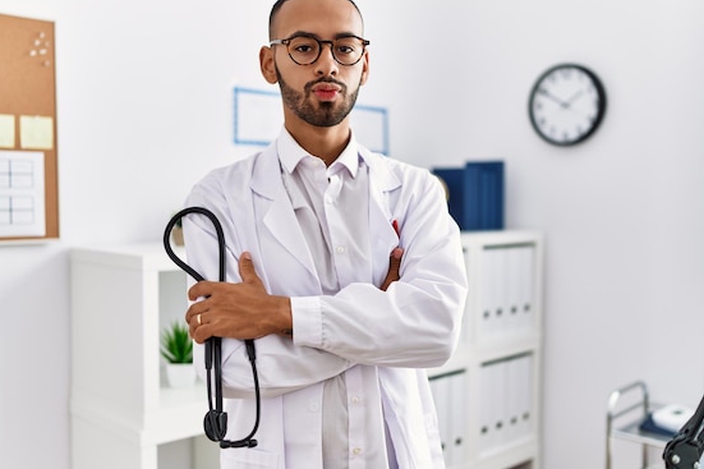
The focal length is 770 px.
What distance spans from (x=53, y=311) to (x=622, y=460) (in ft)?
7.18

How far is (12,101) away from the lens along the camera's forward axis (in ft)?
7.15

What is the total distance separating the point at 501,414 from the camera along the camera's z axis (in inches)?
122

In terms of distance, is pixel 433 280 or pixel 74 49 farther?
pixel 74 49

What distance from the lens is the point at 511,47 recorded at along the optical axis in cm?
329

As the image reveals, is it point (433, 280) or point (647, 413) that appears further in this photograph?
point (647, 413)

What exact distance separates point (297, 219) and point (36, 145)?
1.11 meters

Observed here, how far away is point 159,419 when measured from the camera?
2095mm

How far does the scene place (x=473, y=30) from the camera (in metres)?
3.41

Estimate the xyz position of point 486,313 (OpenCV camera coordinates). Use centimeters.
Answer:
(53, 31, 302)

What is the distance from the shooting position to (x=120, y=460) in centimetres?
214

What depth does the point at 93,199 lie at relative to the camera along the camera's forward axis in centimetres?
238

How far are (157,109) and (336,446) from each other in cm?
149

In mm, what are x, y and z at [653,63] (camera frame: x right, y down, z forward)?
(1141, -648, 2895)

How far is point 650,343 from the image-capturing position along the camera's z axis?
9.66 feet

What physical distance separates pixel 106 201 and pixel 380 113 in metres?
1.27

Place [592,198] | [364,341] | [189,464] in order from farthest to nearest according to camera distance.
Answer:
[592,198] > [189,464] > [364,341]

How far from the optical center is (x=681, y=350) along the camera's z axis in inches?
113

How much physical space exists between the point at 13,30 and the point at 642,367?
247 cm

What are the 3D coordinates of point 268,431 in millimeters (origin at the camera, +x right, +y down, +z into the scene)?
(-151, 359, 1409)

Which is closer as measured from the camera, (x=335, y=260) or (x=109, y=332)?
(x=335, y=260)

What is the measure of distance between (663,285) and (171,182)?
1848 millimetres

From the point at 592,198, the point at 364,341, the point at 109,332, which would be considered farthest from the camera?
the point at 592,198
